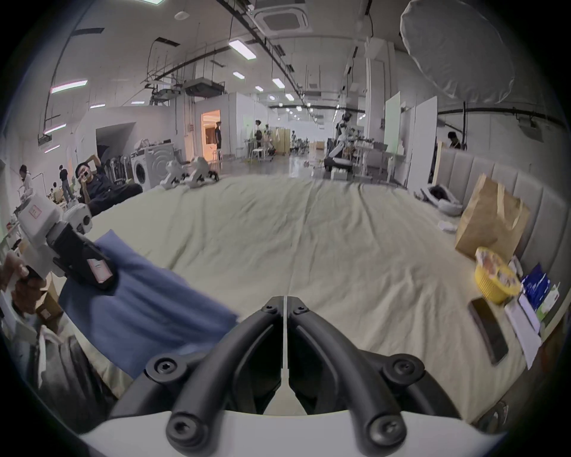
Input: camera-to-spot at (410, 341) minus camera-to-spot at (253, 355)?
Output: Estimated 0.11 m.
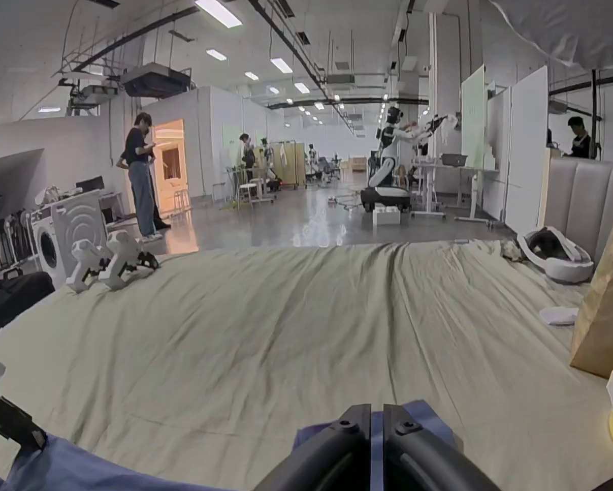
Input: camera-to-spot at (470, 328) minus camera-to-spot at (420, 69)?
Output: Estimated -5.56 m.
